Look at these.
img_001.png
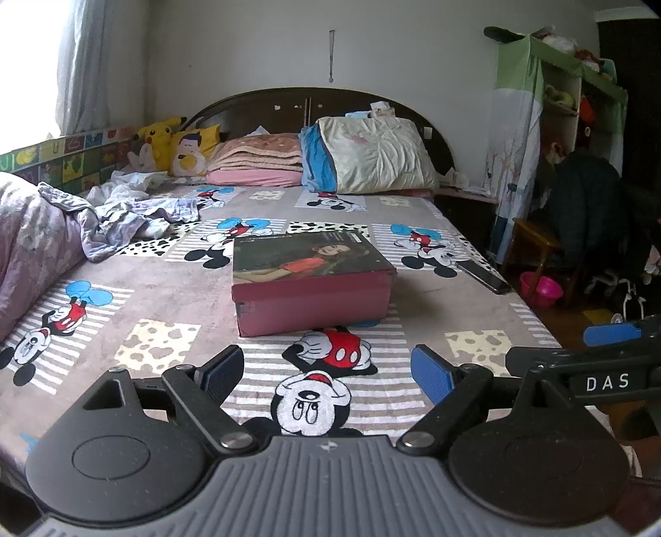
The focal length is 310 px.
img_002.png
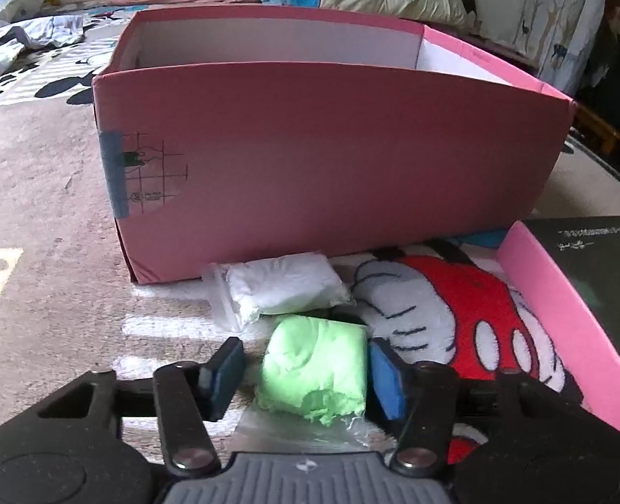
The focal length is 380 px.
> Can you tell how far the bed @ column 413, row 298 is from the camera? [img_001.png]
643 mm
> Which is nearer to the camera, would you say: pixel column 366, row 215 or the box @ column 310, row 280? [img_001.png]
the box @ column 310, row 280
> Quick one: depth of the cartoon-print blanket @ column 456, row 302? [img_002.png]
189 mm
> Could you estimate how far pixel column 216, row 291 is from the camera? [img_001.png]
632 mm
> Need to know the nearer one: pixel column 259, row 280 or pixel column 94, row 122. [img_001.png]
pixel column 259, row 280
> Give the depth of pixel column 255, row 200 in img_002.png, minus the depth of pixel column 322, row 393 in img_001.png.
-247 mm
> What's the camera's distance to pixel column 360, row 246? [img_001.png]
605 mm
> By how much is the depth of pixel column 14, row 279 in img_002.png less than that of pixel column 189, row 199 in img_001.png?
970 mm
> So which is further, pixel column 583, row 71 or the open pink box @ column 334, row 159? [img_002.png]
pixel column 583, row 71
